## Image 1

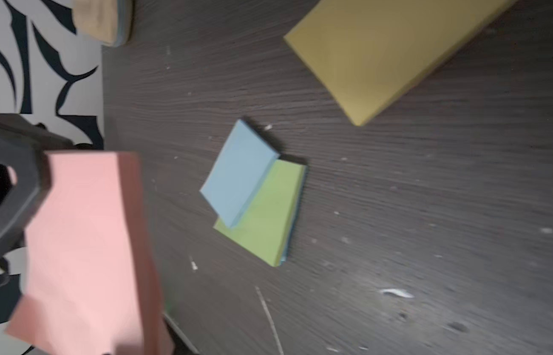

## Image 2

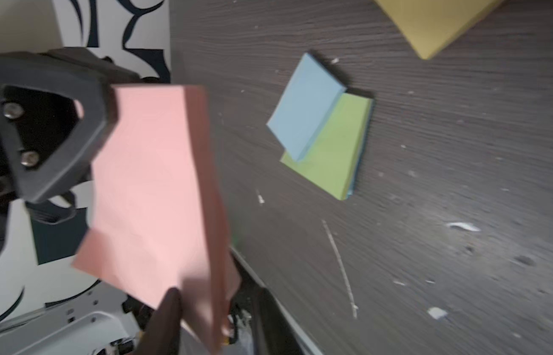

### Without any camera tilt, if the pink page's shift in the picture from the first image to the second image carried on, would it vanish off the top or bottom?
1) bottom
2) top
2)

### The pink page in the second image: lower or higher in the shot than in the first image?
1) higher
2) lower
1)

